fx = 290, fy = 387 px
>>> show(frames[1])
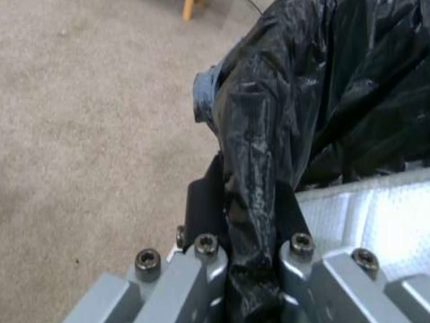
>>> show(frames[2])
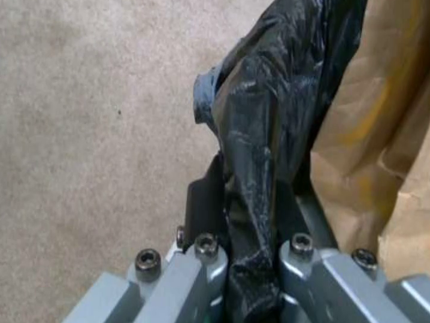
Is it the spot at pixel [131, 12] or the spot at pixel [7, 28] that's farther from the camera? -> the spot at pixel [131, 12]
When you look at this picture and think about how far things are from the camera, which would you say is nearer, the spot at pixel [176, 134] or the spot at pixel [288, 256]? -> the spot at pixel [288, 256]
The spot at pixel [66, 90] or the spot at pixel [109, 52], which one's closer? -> the spot at pixel [66, 90]
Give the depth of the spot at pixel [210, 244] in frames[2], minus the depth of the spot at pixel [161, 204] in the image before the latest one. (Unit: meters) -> -0.510m
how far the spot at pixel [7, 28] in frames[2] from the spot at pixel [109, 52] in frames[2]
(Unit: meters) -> 0.167m
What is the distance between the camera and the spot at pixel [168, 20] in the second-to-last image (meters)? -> 1.135m
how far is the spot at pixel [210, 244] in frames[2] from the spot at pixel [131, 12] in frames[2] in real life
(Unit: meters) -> 0.636m
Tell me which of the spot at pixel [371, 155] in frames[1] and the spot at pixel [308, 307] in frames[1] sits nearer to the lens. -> the spot at pixel [308, 307] in frames[1]
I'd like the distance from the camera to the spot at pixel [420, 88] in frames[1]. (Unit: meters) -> 0.179m
